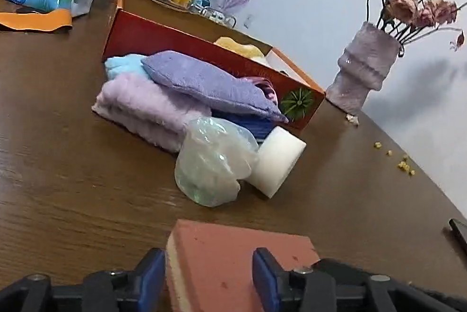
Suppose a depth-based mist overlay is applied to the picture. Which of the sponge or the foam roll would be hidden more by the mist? the foam roll
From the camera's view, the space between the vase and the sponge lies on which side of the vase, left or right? left
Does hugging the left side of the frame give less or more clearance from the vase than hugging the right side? more
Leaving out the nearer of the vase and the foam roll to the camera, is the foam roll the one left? no
